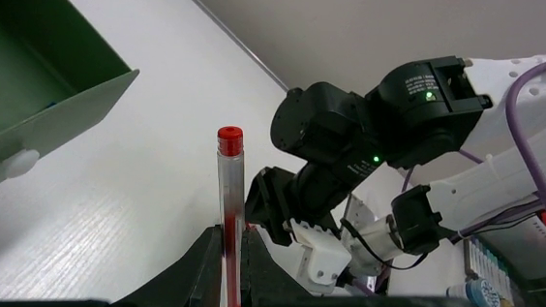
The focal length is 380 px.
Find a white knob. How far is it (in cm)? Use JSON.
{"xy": [20, 163], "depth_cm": 20.7}
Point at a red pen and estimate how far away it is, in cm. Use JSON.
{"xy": [228, 136], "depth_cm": 12.4}
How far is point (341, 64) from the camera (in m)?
0.79
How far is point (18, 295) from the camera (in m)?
0.33
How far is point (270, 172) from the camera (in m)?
0.45
